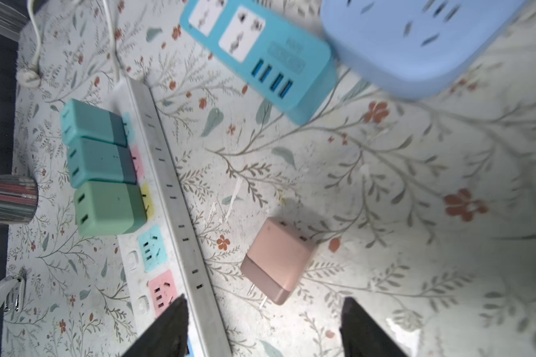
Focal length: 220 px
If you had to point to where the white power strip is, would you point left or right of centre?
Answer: Left
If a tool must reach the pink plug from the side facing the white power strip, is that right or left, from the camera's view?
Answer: Left
